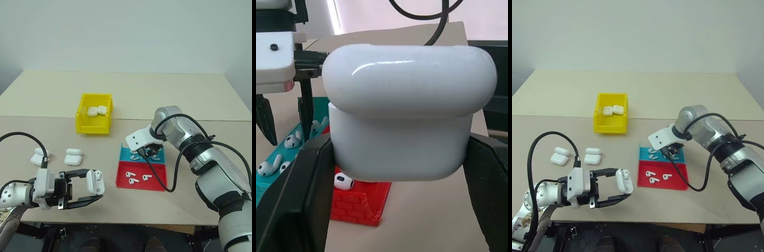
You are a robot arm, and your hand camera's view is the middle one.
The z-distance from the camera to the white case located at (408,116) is 74 mm.
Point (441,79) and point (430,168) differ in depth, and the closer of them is point (441,79).
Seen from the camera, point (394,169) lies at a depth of 88 mm.
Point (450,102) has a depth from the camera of 70 mm.
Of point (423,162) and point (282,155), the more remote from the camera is point (282,155).
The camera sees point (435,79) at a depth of 68 mm.
